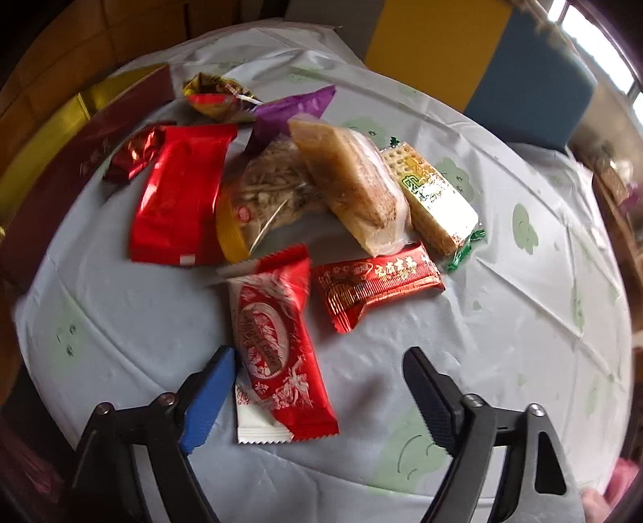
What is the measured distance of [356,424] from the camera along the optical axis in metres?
0.11

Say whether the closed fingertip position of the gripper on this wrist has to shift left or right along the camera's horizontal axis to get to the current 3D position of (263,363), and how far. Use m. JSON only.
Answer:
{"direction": "left", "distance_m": 0.026}

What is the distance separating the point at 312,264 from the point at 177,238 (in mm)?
80

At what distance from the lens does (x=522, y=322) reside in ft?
0.48

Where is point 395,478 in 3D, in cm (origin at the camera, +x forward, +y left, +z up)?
(9.8, -4.2, -10.8)

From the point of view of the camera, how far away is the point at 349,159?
10.9 centimetres

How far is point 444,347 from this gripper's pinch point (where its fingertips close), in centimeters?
7.4

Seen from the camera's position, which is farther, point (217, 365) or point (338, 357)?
point (338, 357)

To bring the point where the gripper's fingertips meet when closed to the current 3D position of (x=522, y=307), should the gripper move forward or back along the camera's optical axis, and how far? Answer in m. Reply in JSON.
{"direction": "forward", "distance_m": 0.022}

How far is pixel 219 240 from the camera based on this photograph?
0.11 meters

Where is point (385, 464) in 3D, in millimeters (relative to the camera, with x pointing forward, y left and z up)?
(102, -35, -97)

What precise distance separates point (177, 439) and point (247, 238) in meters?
0.09

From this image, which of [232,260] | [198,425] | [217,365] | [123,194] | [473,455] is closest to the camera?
[473,455]

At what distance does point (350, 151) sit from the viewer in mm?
110

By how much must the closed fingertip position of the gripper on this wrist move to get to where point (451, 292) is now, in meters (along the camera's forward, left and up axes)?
(0.017, -0.086, 0.029)

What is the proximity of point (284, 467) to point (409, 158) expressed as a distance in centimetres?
21.4

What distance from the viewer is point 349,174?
0.11 m

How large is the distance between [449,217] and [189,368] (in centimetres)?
18.2

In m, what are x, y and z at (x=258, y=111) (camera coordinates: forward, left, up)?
(0.113, 0.035, 0.096)

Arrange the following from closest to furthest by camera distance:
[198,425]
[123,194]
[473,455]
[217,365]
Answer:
[473,455]
[198,425]
[217,365]
[123,194]

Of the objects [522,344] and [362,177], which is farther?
[522,344]

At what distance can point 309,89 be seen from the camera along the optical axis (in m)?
0.21

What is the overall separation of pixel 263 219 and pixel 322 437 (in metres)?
0.11

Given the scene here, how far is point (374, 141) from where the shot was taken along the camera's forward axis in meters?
0.19

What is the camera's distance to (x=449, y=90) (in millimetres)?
532

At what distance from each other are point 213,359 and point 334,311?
2.44 inches

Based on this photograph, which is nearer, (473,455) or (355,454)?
(473,455)
